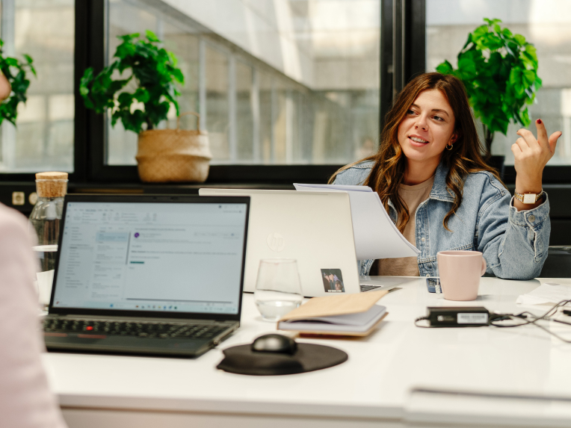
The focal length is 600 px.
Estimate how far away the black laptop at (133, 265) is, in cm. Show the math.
Endpoints: (53, 276), (243, 276)
True size ~ 34.9 cm
Size in the image = 243 - 53 = 190 px
Distance = focal length * true size / size in the image = 600 * 34.9 / 190 = 110.2 cm
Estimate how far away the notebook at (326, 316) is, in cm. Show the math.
Endpoints: (277, 326), (387, 313)
True size ~ 19.3 cm
Size in the image = sqrt((387 - 277)**2 + (326 - 313)**2) = 111 px
Distance = focal length * true size / size in the image = 600 * 19.3 / 111 = 104.3 cm
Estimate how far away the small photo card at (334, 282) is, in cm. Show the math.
Endpoints: (320, 269), (344, 291)
True size ~ 7.3 cm
Size in the image = sqrt((344 - 320)**2 + (291 - 269)**2) = 33 px
Distance = focal length * true size / size in the image = 600 * 7.3 / 33 = 132.7 cm
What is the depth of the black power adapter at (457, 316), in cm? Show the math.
Endpoints: (426, 317), (489, 317)
True size ~ 11.4 cm
Size in the image = 489 - 426 = 63 px
Distance = focal length * true size / size in the image = 600 * 11.4 / 63 = 108.6 cm
